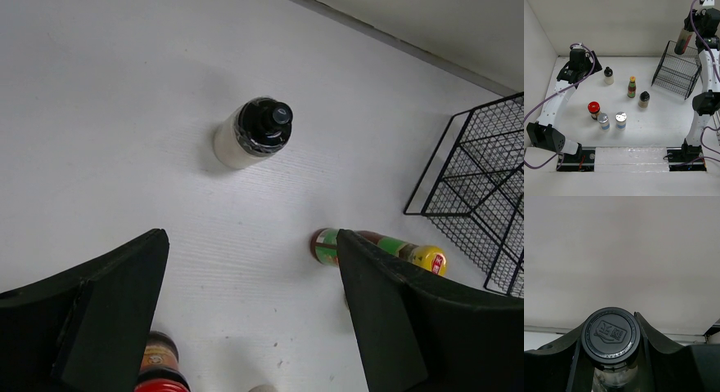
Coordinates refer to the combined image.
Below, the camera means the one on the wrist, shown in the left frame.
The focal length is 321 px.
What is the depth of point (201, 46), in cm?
41.1
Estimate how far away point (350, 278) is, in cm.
12.5
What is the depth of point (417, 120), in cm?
54.7
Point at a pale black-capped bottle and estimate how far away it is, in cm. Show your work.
Location: (251, 132)
Endpoints: (239, 108), (268, 157)
Apparent size = √((268 − 239)² + (157 − 108)²) = 57 px
Real size ≈ 5.8 cm
Distance = focal length × real size / apparent size = 321 × 5.8 / 57 = 32.7 cm
